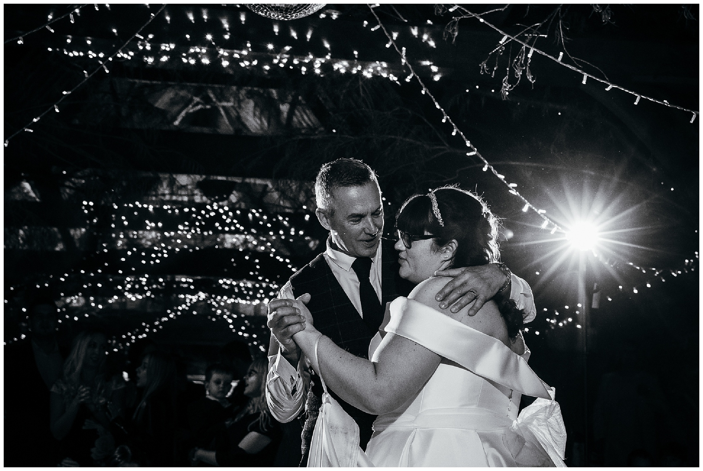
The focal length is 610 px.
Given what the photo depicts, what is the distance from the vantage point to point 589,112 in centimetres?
393

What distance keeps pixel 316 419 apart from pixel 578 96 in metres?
2.98

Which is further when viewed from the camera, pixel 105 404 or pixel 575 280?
pixel 575 280

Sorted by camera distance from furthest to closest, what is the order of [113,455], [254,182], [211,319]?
[211,319] → [254,182] → [113,455]

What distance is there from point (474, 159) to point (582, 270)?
1009 millimetres

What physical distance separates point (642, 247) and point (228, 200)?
3121 mm

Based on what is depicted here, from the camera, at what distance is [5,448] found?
7.98 ft

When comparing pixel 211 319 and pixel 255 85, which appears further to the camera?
pixel 211 319

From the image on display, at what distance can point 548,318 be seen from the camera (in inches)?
164

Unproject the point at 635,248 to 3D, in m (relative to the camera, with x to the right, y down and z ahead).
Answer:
(1.89, 0.09, 4.05)

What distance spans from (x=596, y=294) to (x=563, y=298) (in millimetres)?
614

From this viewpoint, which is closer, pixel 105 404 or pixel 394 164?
pixel 105 404

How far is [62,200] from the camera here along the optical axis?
482cm

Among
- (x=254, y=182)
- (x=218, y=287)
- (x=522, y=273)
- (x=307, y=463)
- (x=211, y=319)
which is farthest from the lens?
(x=211, y=319)

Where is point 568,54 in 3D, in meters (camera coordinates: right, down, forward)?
(1.12, -0.93, 3.12)

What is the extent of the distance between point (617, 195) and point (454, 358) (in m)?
2.93

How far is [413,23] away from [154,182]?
2.25 metres

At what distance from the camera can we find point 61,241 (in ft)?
17.4

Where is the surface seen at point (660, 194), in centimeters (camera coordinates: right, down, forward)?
(194, -26, 381)

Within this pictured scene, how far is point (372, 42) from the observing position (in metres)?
3.65

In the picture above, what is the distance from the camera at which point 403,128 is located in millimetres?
4125

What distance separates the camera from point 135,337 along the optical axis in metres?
11.5

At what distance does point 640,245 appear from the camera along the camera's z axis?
3.98 meters
